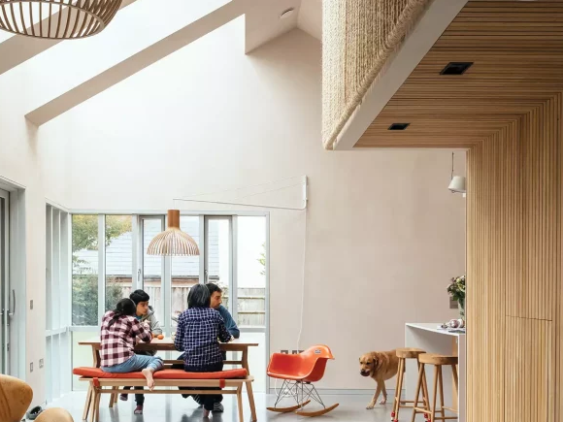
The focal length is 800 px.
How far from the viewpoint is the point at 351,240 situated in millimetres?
9834

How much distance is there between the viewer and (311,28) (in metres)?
9.90

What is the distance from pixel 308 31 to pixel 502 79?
6.43 meters

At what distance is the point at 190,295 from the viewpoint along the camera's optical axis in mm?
7883

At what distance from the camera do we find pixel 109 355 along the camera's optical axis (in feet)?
24.5

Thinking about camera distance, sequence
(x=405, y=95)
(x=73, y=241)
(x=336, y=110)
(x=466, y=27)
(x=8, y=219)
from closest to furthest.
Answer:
1. (x=466, y=27)
2. (x=405, y=95)
3. (x=336, y=110)
4. (x=8, y=219)
5. (x=73, y=241)

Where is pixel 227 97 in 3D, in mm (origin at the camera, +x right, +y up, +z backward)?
(-674, 1411, -9904)

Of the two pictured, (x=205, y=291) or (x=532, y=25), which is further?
(x=205, y=291)

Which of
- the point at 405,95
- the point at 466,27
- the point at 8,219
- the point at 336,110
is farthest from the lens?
the point at 8,219

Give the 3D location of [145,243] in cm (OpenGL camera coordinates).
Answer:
(-170, -40, -979)

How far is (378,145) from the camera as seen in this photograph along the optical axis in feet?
17.8

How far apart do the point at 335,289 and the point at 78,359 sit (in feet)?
10.8

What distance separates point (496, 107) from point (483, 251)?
135 cm

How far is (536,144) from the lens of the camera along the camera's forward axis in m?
4.52

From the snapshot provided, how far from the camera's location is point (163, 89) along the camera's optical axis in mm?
9813

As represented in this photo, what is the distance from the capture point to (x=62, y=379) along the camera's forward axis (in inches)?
369

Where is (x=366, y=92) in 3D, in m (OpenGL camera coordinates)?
(0.41, 0.57, -3.90)

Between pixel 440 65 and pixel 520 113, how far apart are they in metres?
1.23

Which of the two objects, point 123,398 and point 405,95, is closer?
point 405,95

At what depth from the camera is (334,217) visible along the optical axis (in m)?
9.84

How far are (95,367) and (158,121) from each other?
3.31 meters

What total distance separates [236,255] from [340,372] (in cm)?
190

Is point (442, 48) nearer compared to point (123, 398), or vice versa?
point (442, 48)
